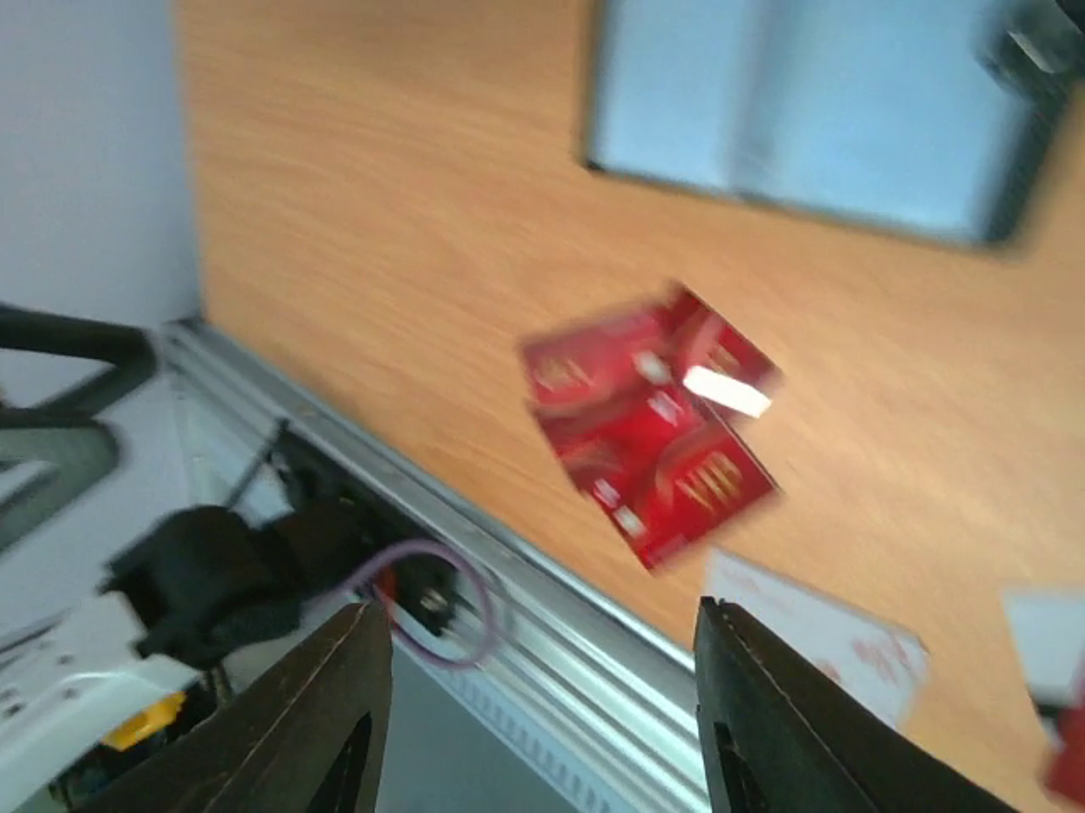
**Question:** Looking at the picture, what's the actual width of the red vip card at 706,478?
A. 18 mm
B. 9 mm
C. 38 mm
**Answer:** C.

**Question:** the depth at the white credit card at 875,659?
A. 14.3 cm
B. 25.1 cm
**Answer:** B.

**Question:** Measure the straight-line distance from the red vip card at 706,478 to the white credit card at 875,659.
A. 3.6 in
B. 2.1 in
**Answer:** A.

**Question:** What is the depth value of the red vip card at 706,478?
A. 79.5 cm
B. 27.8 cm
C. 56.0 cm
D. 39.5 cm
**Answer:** B.

